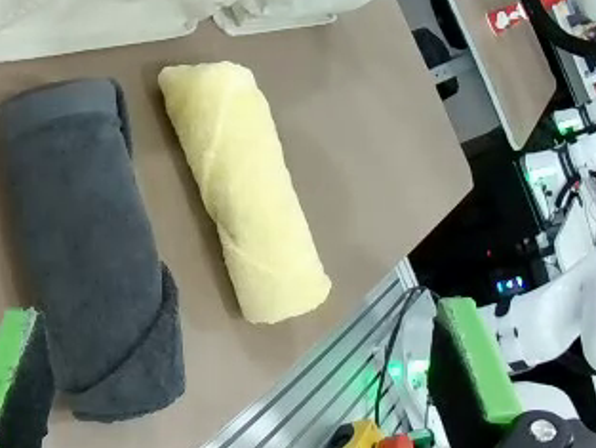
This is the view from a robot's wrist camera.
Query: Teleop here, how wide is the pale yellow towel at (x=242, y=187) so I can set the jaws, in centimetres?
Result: The pale yellow towel at (x=242, y=187): about 7.6 cm.
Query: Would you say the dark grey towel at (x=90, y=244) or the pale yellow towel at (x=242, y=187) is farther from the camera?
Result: The farther one is the pale yellow towel.
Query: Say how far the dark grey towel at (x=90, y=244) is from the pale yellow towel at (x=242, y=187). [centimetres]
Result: Straight line: 17.6 cm.
